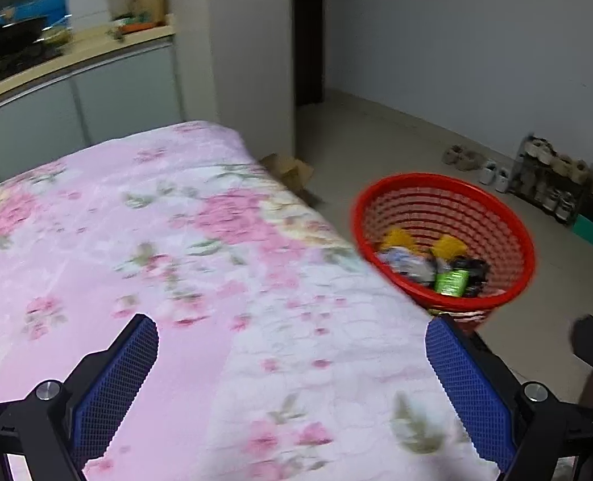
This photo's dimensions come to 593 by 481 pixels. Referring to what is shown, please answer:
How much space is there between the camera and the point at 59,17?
106.9 cm

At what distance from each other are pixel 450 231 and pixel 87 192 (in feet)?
1.535

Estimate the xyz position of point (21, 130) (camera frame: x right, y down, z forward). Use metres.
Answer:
(-0.891, -0.345, 0.838)

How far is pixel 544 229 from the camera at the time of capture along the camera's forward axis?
4.441 ft

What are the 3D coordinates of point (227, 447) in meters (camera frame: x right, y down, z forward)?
(-0.039, 0.120, 0.174)

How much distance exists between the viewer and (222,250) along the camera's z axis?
29.8 cm

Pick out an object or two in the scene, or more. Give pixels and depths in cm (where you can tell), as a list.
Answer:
- pink floral cloth [91,256]: 29.1 cm
- kitchen counter [6,86]: 72.7 cm
- red mesh basket [515,233]

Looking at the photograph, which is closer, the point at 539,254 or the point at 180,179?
the point at 180,179

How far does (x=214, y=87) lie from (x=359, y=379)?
101.6 centimetres

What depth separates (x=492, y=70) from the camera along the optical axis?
4.993 feet

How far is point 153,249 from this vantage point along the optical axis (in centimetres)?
29.9

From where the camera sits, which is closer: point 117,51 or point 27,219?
point 27,219

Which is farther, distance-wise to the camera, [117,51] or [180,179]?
[117,51]

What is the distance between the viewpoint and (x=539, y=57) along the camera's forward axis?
1.269m

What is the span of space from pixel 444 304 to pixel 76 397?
273 mm

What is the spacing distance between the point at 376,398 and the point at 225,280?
146 mm

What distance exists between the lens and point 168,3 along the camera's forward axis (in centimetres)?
96.2

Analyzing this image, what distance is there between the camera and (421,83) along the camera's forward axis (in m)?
1.917
